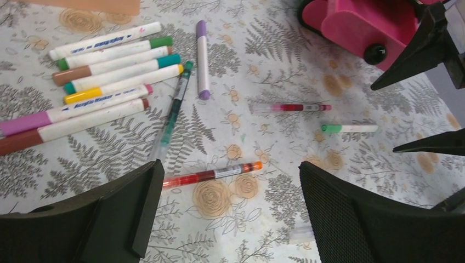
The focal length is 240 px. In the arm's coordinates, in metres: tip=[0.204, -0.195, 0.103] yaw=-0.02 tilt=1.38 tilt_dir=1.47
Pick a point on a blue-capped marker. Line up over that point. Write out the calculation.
Blue-capped marker: pixel (83, 84)
Spot straight below the gripper: (190, 195)
Gap right in the image ≈ -0.114 m
Gap up in the image ≈ 0.088 m
Image right, in the arm's axes = (cos(yaw), sin(yaw)) = (cos(-0.02), sin(-0.02)) = (1.000, -0.020)
Image up, in the arm's axes = (-sin(yaw), cos(yaw)) = (0.020, 1.000)
Move = gap right · image right + gap up · image up = -0.114 · (1.000, -0.020) + 0.088 · (0.020, 1.000) = (-0.112, 0.090) m
Target = tip + move = (0.204, -0.195) + (-0.112, 0.090) = (0.092, -0.105) m
Distance to move = √((-0.112)² + 0.090²) = 0.144 m
Lined up to begin with (within 0.02 m)? 0.144 ≥ 0.02, so no
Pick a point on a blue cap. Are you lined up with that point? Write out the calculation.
Blue cap: pixel (171, 59)
Spot straight below the gripper: (190, 195)
Gap right in the image ≈ -0.040 m
Gap up in the image ≈ 0.148 m
Image right, in the arm's axes = (cos(yaw), sin(yaw)) = (cos(-0.02), sin(-0.02)) = (1.000, -0.020)
Image up, in the arm's axes = (-sin(yaw), cos(yaw)) = (0.020, 1.000)
Move = gap right · image right + gap up · image up = -0.040 · (1.000, -0.020) + 0.148 · (0.020, 1.000) = (-0.037, 0.149) m
Target = tip + move = (0.204, -0.195) + (-0.037, 0.149) = (0.167, -0.046) m
Distance to move = √((-0.037)² + 0.149²) = 0.154 m
Lined up (within 0.02 m)? 0.154 ≥ 0.02, so no
